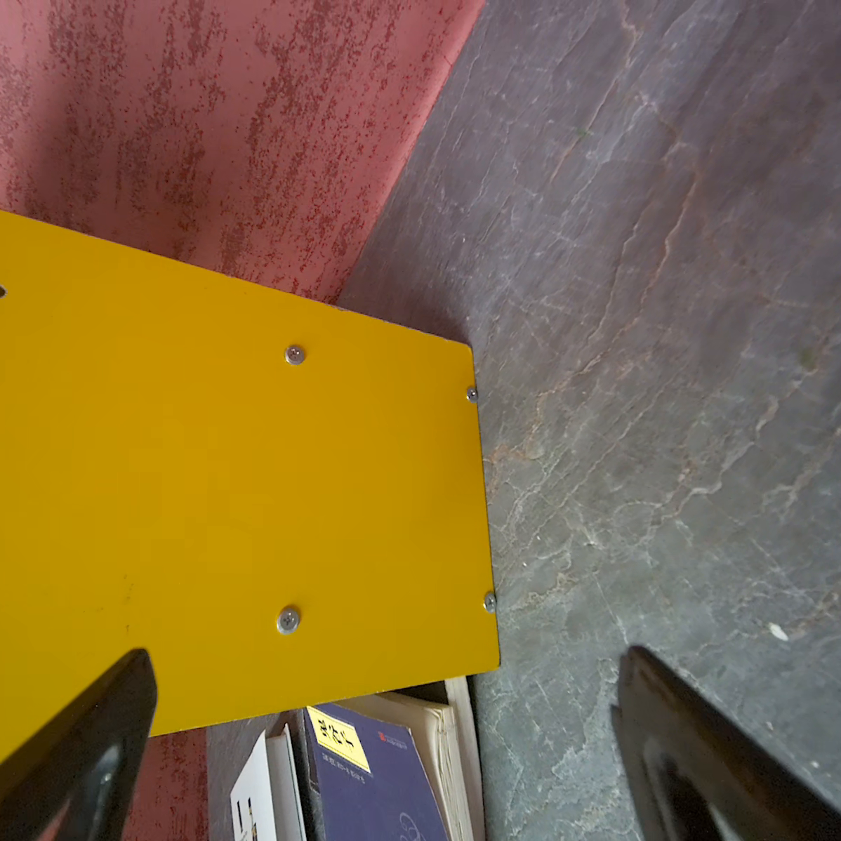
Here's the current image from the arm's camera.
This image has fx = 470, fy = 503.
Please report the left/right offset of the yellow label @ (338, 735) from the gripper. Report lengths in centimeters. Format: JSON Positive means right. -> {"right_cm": -2.8}
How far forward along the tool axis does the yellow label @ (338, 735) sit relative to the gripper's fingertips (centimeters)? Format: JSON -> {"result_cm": 15.3}
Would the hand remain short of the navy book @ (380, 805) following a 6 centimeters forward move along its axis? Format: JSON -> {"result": true}
